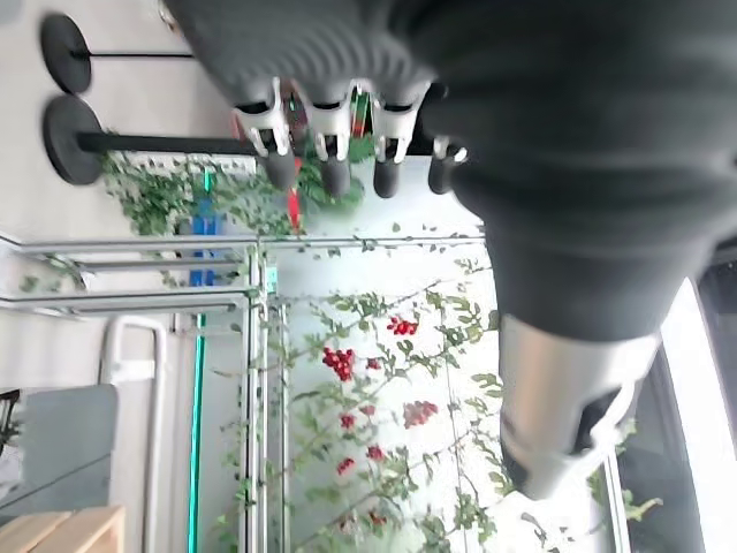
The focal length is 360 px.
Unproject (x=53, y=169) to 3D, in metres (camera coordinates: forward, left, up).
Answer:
(1.181, 1.060, 0.418)

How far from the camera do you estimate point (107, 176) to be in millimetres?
1528

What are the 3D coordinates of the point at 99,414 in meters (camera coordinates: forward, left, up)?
(0.699, 0.536, -0.226)

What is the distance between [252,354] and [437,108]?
3.461 feet

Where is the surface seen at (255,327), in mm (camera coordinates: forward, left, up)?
(1059, 357, -90)

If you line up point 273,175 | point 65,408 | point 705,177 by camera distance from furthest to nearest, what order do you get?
point 65,408 → point 273,175 → point 705,177

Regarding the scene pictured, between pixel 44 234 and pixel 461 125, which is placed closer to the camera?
pixel 461 125

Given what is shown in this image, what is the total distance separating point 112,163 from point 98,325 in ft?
2.255

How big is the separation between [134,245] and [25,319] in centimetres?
45.2

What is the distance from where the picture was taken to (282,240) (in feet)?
4.011

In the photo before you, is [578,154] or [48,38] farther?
[48,38]

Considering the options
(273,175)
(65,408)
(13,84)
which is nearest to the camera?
(273,175)

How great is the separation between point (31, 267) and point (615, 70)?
1.469 metres

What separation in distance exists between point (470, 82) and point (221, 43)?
0.180 ft

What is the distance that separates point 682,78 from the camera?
4.8 centimetres

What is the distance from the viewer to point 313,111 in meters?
0.136

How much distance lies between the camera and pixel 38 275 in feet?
3.607

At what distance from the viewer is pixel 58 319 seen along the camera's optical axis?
1.277 m

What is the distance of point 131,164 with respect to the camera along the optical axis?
1580mm

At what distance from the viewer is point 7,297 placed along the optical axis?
0.940 meters

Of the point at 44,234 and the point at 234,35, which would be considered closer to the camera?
the point at 234,35

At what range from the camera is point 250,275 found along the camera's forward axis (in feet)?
3.556

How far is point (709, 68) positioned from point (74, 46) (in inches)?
66.81
